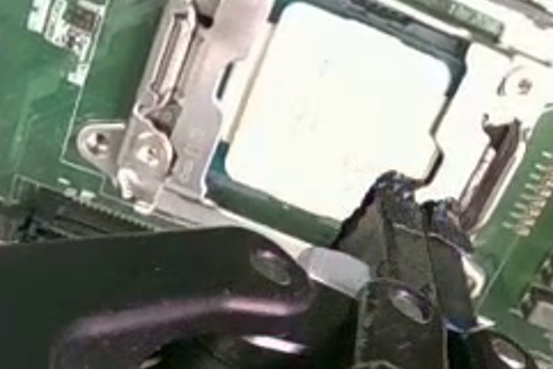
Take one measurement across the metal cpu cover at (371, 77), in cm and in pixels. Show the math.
Actual span ≈ 8.6 cm
Edge pixels: (155, 43), (549, 106)
Span in the image = sqrt((549 - 155)^2 + (106 - 43)^2) = 399 px
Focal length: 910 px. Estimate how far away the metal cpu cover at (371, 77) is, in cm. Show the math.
Depth = focal length * actual span / span in the image = 910 * 8.6 / 399 = 19.6 cm
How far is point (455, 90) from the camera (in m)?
0.196
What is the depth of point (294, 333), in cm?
11.1
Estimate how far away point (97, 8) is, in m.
0.194
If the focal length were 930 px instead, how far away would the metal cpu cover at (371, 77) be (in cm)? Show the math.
Depth = focal length * actual span / span in the image = 930 * 8.6 / 399 = 20.0 cm
